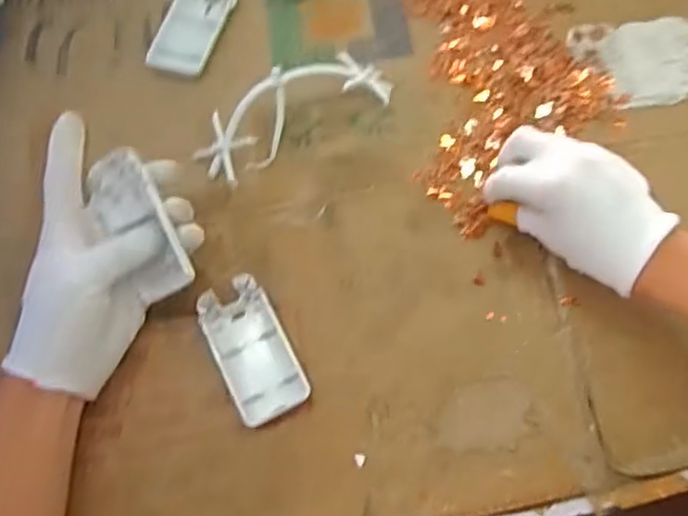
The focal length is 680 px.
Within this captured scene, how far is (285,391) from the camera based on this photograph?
455 millimetres

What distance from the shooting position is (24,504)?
416 millimetres

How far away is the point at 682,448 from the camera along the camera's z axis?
428 millimetres

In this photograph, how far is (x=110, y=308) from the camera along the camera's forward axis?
449 mm

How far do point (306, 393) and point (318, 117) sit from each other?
0.209m

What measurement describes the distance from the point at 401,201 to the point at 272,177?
9.7cm

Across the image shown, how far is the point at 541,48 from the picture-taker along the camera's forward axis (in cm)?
53.2

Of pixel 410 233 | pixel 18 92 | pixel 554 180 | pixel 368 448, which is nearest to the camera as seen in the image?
pixel 554 180

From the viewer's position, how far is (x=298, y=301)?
48.2 centimetres

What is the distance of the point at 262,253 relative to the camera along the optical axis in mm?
496

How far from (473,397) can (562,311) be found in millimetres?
87

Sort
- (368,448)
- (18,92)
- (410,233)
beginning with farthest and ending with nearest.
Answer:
(18,92) → (410,233) → (368,448)

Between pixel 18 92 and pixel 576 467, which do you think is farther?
pixel 18 92

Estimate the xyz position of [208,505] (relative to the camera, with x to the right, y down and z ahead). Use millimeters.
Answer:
(-79, 150, 442)

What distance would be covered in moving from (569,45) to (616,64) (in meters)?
0.041

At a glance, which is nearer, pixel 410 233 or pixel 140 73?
pixel 410 233

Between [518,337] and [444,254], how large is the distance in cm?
7.8

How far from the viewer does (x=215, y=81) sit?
1.801 feet

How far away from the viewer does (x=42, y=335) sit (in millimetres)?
435

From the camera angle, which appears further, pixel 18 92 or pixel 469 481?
pixel 18 92

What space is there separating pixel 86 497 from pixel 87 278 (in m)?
0.133

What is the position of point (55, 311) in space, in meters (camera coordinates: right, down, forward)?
(-0.168, 0.031, 0.437)

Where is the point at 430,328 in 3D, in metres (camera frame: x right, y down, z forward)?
(0.061, 0.047, 0.466)
